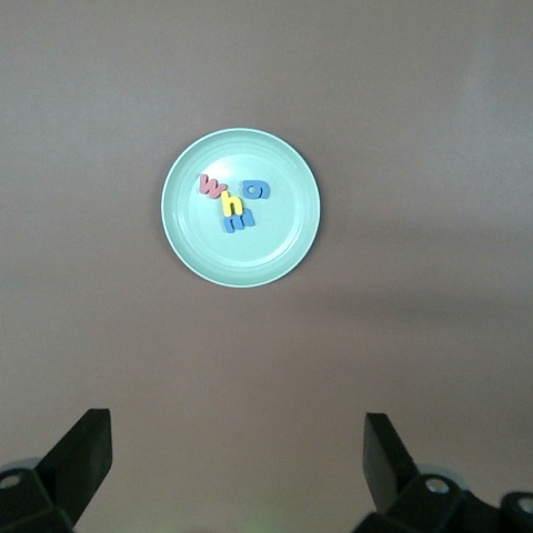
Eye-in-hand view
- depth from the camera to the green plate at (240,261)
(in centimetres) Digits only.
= 57.3
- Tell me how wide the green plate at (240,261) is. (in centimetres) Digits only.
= 20.0
